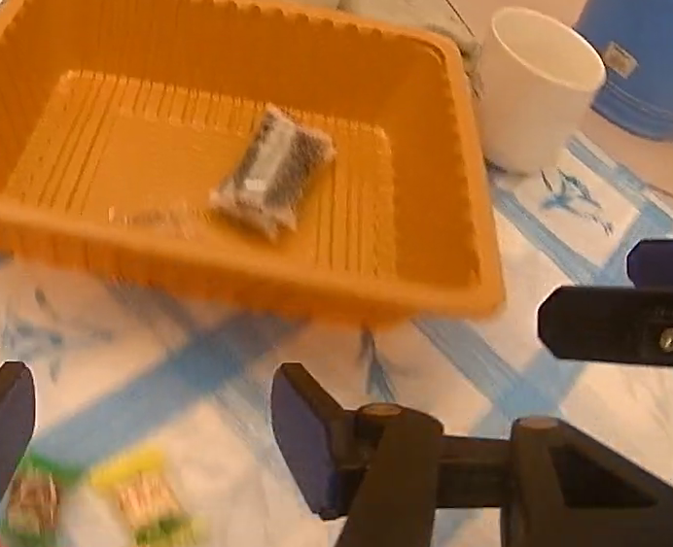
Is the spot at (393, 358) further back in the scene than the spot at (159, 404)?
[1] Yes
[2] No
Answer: 1
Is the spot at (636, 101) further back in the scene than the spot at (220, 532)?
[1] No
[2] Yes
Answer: 2
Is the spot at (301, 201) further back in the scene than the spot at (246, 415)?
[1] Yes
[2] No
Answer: 1
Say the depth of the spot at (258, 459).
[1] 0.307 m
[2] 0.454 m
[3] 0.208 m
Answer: 1
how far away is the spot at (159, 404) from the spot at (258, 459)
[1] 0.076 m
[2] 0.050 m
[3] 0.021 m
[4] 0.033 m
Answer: 2
